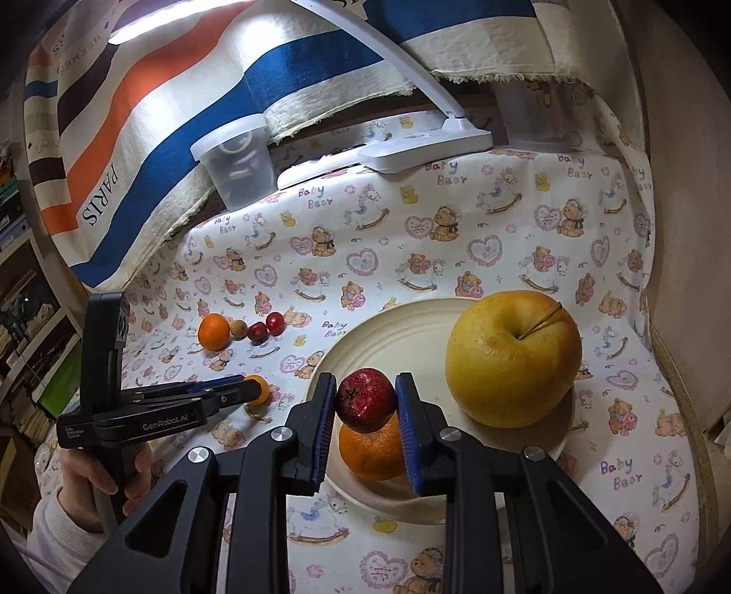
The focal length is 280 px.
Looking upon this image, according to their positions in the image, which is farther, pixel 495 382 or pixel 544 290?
pixel 544 290

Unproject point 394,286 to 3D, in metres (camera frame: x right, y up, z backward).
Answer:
(0.032, 0.024, -0.310)

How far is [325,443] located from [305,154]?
384 mm

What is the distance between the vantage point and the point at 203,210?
0.339m

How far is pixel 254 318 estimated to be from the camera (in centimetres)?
36.8

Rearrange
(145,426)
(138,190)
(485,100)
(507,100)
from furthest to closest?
1. (138,190)
2. (485,100)
3. (507,100)
4. (145,426)

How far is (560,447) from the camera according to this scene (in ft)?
0.387

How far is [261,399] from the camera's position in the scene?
0.771ft

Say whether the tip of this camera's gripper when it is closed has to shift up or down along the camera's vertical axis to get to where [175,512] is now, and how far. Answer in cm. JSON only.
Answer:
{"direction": "down", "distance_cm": 1.8}

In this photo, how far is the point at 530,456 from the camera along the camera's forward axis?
0.209 ft

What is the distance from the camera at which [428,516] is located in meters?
0.117

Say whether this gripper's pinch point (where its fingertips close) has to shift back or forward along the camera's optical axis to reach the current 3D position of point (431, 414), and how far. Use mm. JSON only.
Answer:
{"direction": "back", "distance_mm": 36}

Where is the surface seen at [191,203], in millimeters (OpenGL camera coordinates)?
(-240, 144, -312)

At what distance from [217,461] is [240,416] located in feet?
0.627

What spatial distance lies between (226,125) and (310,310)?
0.249 m

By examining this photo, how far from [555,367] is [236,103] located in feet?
1.479

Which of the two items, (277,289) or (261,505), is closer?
(261,505)

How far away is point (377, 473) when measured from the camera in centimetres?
13.7

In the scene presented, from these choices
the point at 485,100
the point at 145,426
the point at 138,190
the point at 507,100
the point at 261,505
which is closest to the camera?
the point at 261,505

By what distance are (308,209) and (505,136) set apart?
0.799 ft

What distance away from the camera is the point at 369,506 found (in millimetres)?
126

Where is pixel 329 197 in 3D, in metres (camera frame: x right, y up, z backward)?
(-0.037, 0.112, -0.266)

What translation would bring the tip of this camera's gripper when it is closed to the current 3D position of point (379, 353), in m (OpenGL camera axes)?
(0.011, -0.005, -0.123)

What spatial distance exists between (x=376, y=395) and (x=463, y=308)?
0.549 feet

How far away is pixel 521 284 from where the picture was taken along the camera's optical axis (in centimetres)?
25.0

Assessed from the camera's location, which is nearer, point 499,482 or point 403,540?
point 499,482

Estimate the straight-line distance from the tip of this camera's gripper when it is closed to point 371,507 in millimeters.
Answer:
72
